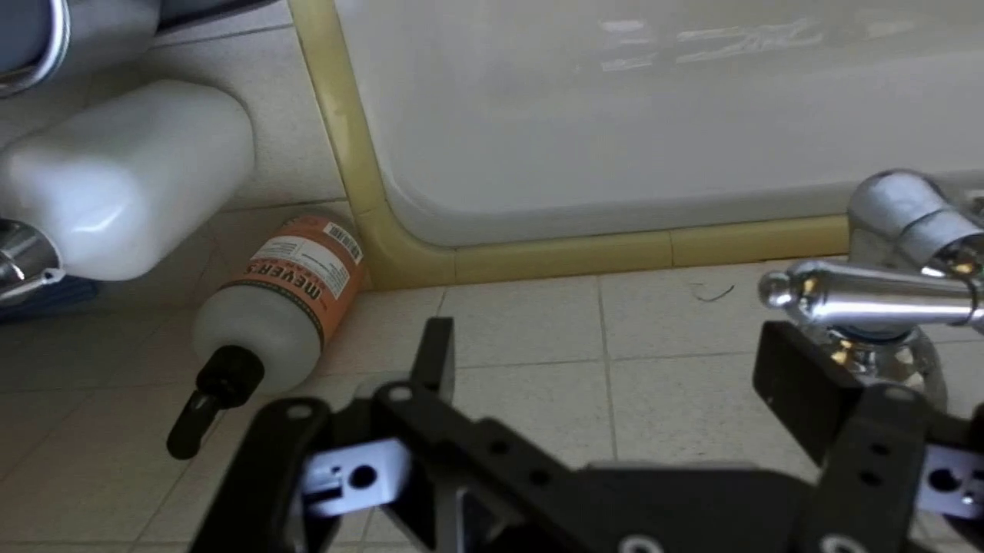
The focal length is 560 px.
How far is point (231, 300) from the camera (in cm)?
29.5
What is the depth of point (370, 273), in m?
0.41
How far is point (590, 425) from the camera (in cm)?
27.4
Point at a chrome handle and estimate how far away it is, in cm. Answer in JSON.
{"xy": [884, 296], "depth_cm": 16.8}
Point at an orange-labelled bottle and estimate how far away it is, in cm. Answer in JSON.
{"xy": [285, 300], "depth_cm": 30.1}
